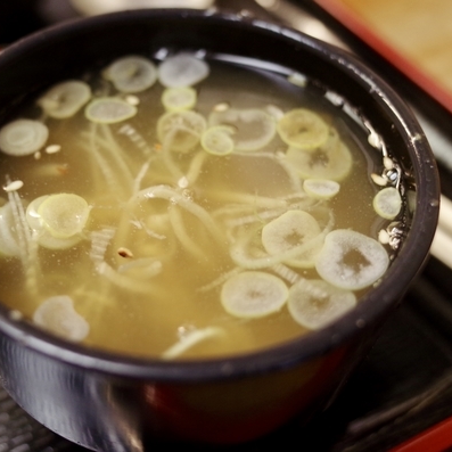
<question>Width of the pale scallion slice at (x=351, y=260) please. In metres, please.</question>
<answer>0.013</answer>
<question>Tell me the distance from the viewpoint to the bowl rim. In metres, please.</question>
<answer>0.170</answer>
